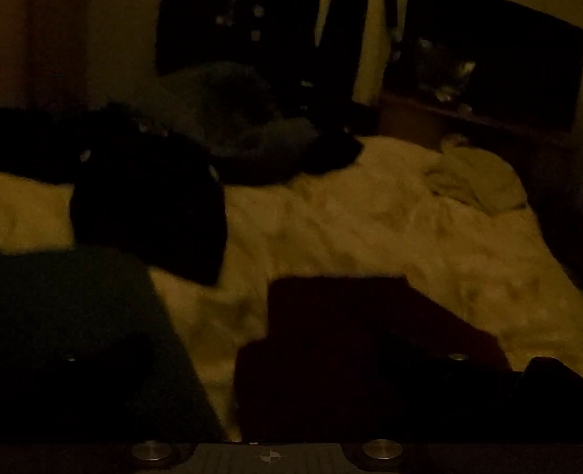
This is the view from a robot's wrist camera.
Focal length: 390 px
Q: Am I right that the surface at [161, 132] is closer to the camera than the surface at [407, 102], or not?
A: yes
Q: What distance separates the surface at [161, 132] from the surface at [407, 102] (cm)? Reply in plain English.
A: The Euclidean distance from the surface at [161, 132] to the surface at [407, 102] measures 149.5 centimeters.
Q: Guess how far the surface at [550, 165] is from the lens. Answer in cm. Reply in plain English.
A: In this image, the depth of the surface at [550, 165] is roughly 170.2 centimeters.
Q: Is the gap between the camera and the surface at [415, 159] smaller than 170 centimeters?
A: yes
